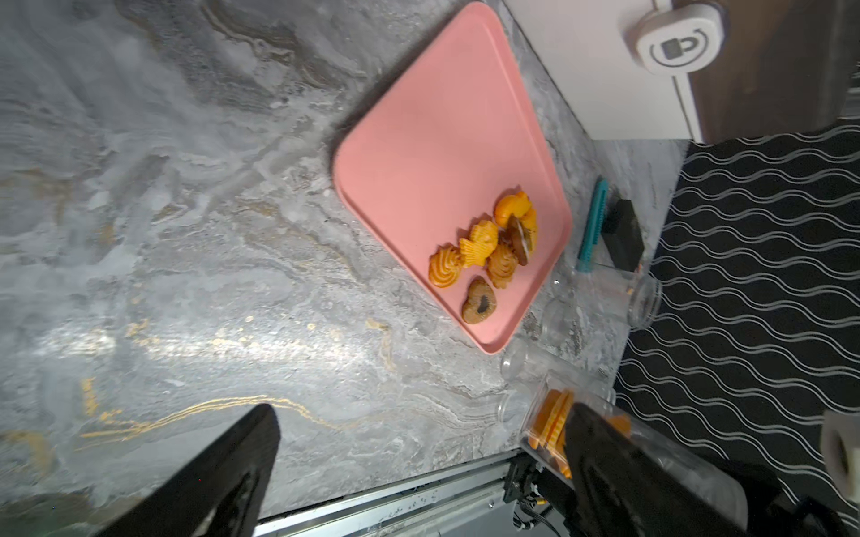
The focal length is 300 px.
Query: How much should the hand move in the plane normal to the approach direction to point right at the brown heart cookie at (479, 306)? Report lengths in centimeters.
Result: Right: 6 centimeters; down: 12 centimeters.
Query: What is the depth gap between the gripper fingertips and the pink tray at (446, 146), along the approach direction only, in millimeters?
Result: 231 millimeters.
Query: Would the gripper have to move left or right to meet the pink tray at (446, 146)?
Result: Right.
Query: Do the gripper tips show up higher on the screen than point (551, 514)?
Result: Yes.
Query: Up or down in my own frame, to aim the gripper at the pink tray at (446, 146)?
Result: Up.
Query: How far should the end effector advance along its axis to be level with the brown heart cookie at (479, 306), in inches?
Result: 9 inches.
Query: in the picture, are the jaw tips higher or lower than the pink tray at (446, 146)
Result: Lower.
